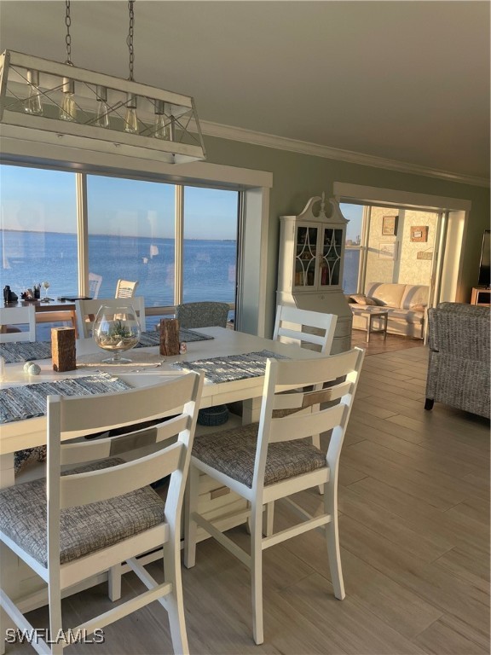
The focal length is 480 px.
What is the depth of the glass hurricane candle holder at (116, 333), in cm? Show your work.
Opposite edges: (116, 306), (116, 363)
Actual size: about 24.5 cm
Size in pixels = 363 - 306 = 57 px
Depth = focal length * actual size / size in pixels = 480 * 24.5 / 57 = 206.3 cm
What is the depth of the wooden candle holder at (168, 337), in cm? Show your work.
Opposite edges: (169, 318), (170, 356)
Actual size: about 17.8 cm
Size in pixels = sqrt((170 - 169)^2 + (356 - 318)^2) = 38 px
Depth = focal length * actual size / size in pixels = 480 * 17.8 / 38 = 224.8 cm
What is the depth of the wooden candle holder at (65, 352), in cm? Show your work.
Opposite edges: (63, 327), (63, 372)
Actual size: about 18.3 cm
Size in pixels = 372 - 327 = 45 px
Depth = focal length * actual size / size in pixels = 480 * 18.3 / 45 = 195.2 cm
